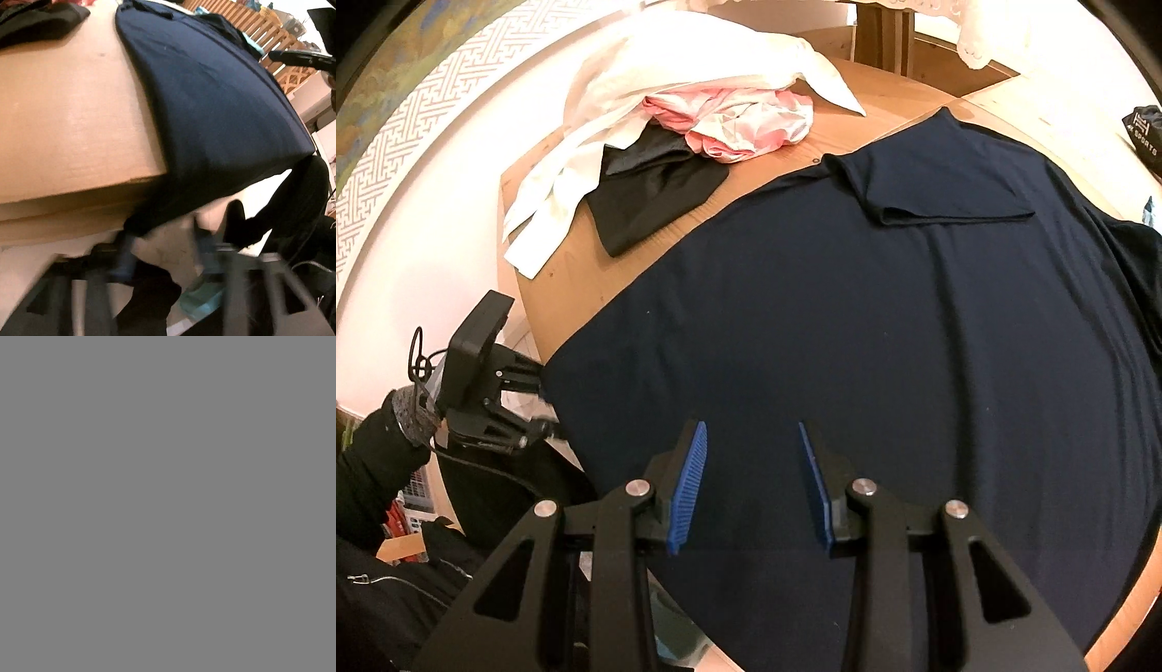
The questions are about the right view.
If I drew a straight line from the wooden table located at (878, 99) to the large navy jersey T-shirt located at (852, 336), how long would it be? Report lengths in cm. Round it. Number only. 41
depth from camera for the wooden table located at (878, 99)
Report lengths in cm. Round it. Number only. 33
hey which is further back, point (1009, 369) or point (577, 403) point (577, 403)
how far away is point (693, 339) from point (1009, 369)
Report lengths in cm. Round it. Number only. 22
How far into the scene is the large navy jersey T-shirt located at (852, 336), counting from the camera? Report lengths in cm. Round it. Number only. 19
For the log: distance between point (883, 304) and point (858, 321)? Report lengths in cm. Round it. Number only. 2
